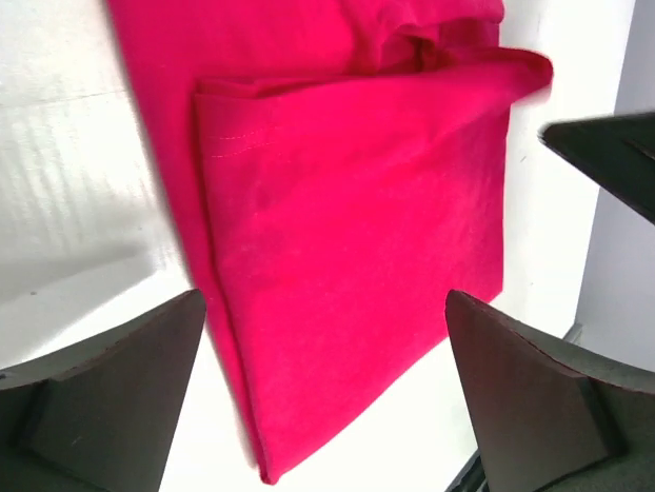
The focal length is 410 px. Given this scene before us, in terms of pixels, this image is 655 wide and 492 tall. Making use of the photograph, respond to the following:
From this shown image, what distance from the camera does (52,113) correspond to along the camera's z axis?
0.405 feet

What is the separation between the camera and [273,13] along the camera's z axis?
0.519 feet

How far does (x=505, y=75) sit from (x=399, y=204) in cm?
9.9

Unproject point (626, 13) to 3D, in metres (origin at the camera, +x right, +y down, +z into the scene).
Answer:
(0.352, -0.274, 0.485)

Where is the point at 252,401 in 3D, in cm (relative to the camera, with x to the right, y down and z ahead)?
(-3.6, 7.5, 19.7)

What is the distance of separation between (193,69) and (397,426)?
0.29 metres

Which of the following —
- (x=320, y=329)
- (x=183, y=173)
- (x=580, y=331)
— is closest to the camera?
(x=183, y=173)

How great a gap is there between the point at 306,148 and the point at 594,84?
439 mm

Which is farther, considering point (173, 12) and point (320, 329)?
point (320, 329)

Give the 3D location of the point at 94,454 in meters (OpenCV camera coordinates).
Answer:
(-0.046, 0.041, 0.080)

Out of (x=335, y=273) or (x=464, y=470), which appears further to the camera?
(x=464, y=470)

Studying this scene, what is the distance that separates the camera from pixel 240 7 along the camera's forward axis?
0.15m

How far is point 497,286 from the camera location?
0.36 metres

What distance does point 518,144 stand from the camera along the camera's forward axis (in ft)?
1.16

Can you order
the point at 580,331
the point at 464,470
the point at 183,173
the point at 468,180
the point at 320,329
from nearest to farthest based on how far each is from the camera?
the point at 183,173, the point at 320,329, the point at 468,180, the point at 464,470, the point at 580,331

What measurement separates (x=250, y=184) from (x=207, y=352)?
76mm

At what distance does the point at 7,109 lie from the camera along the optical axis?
11.6 cm

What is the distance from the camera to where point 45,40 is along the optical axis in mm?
119

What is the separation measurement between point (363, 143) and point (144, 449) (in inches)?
6.20

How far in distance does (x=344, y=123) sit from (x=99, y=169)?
104mm

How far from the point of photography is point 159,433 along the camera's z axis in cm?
11.0

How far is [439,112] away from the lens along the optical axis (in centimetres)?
22.4

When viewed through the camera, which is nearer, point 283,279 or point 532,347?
point 532,347
